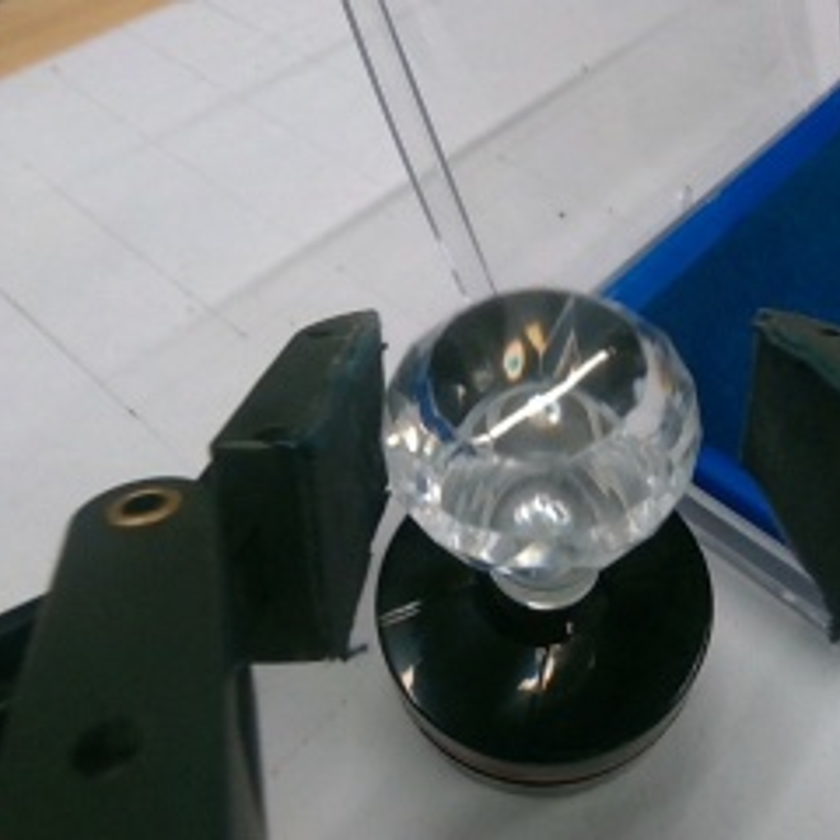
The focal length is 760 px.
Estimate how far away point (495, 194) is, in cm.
20.8
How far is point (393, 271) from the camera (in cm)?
19.1
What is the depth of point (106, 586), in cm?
6.3
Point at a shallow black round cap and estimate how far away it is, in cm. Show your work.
Location: (547, 691)
Opposite edges: (387, 654), (705, 649)
Size in pixels = √((705 - 387)² + (654 - 649)²) = 318 px
Physical size ≈ 4.7 cm
Distance from the camera = focal length × physical size / size in pixels = 760 × 4.7 / 318 = 11.2 cm
